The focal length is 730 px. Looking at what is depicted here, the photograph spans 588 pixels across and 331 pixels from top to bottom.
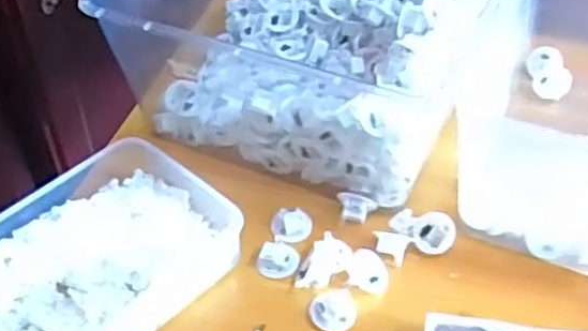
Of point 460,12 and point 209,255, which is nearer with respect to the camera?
point 209,255

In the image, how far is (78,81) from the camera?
875mm

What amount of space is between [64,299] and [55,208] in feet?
0.25

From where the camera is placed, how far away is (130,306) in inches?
21.10

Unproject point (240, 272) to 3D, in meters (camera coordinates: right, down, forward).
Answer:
(-0.041, 0.083, 0.563)

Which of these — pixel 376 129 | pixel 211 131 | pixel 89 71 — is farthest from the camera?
pixel 89 71

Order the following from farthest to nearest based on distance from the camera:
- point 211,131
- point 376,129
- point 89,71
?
point 89,71
point 211,131
point 376,129

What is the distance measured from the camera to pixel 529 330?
0.50 metres

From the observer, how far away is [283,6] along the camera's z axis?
2.294 feet

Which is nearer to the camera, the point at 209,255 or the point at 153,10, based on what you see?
the point at 209,255

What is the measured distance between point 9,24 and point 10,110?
0.308ft

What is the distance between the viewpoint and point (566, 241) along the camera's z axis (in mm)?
568

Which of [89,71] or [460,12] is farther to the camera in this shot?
[89,71]

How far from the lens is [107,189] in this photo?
59.7 cm

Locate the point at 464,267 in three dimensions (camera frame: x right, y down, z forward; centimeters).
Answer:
(13.3, 7.9, 57.0)

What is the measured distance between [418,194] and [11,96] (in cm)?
44.5

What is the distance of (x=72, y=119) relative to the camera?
0.88 m

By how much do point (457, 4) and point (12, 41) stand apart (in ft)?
1.46

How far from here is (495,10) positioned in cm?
64.7

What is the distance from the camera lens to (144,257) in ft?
1.84

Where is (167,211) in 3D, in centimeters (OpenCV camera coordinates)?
(-10.2, 3.7, 58.9)

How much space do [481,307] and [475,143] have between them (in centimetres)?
16.2

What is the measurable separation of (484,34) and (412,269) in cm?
22.6
